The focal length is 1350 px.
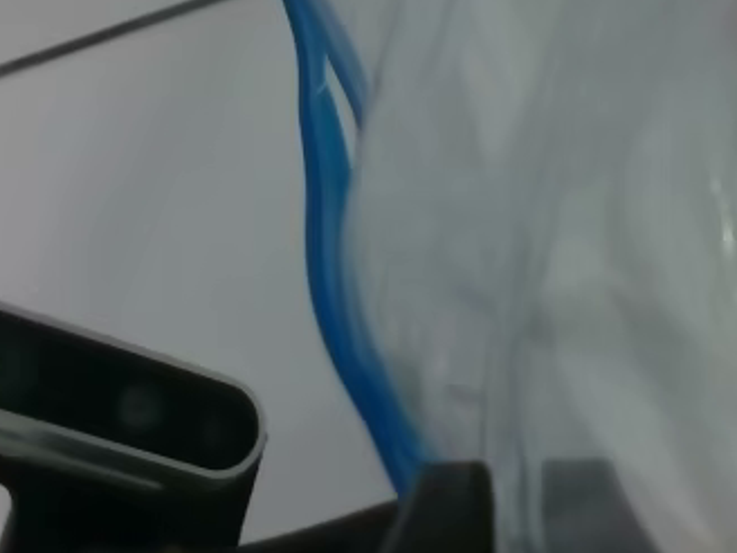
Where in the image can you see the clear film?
[695, 183]

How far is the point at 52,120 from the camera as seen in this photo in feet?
2.038

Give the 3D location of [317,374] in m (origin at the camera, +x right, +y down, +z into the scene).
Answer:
(-0.026, 0.050, 0.698)

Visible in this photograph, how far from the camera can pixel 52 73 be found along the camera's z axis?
2.003 ft

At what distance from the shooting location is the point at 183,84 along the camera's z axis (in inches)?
24.36

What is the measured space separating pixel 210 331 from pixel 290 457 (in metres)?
0.087

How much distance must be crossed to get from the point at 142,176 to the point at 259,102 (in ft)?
0.213

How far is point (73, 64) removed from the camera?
609mm

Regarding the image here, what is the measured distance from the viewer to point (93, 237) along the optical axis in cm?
65.0

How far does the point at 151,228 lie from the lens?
2.134ft

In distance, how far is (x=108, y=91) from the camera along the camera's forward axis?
2.025 feet

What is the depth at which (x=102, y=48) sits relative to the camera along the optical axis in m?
0.606

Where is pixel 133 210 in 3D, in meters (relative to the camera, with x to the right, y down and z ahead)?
(-0.110, -0.031, 0.645)
